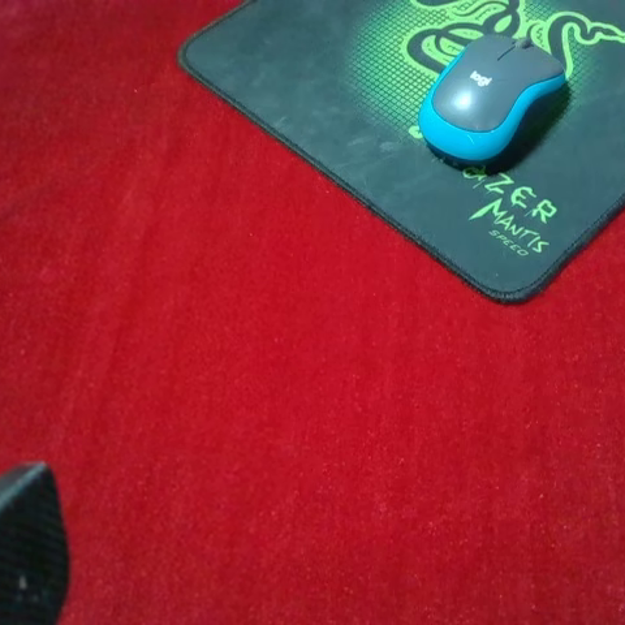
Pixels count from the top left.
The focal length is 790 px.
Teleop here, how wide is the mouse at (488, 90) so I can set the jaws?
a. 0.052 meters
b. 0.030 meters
a

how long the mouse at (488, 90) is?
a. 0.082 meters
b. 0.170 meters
a

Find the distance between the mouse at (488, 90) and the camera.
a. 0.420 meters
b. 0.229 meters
a

